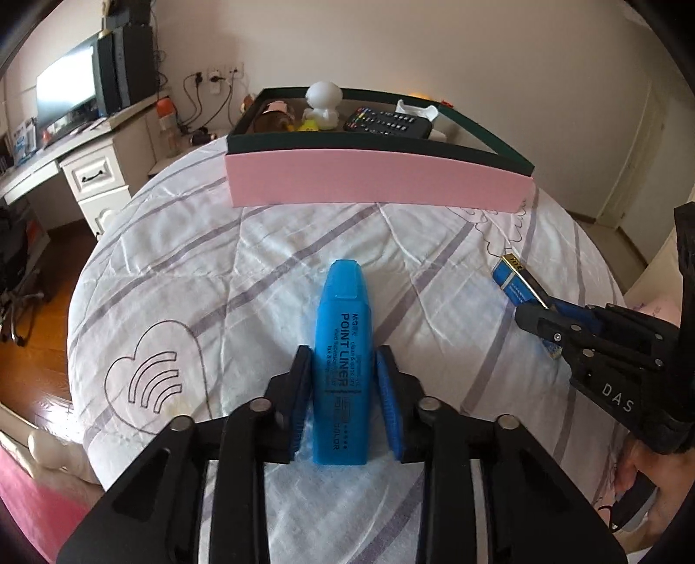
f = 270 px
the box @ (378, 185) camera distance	0.200m
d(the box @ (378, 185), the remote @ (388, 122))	0.111m
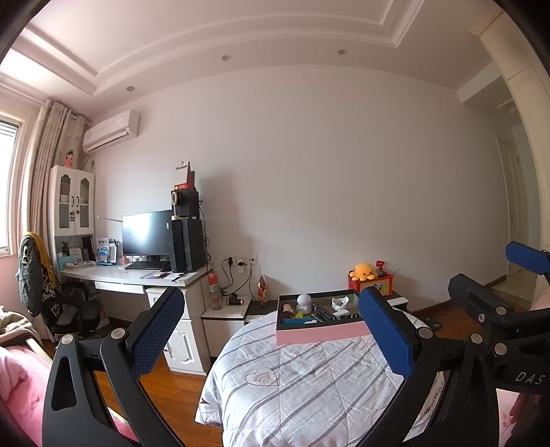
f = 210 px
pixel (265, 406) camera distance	0.271m
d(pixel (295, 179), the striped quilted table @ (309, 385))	1.507m
